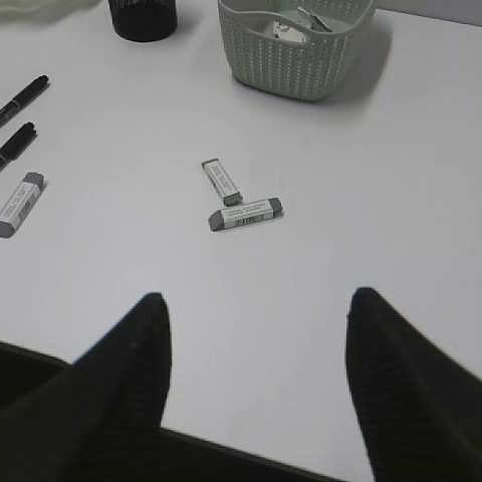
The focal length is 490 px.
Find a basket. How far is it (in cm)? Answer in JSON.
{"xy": [306, 70], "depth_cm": 49.7}
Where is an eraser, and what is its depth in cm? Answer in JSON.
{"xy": [263, 210], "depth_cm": 42.8}
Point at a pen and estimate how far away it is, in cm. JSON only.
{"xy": [18, 102], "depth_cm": 50.4}
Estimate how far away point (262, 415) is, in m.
0.332
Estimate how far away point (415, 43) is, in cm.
61.8
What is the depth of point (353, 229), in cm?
43.3
